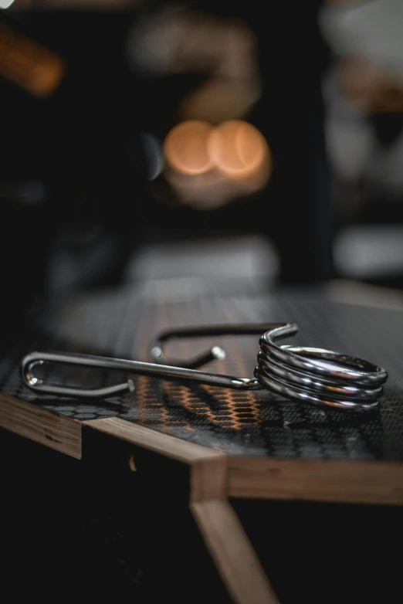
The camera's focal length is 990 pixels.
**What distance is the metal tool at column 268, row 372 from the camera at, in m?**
Its depth is about 0.398 metres.

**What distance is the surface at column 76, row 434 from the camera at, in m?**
Its depth is about 0.396 metres.

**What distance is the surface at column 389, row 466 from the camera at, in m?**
Its depth is about 0.380 metres.

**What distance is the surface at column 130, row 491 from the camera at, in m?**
Its depth is about 0.390 metres.

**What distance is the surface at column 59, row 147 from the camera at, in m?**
Its depth is about 0.592 metres.

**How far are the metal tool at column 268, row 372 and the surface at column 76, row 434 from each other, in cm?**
Close to 8.1 centimetres.

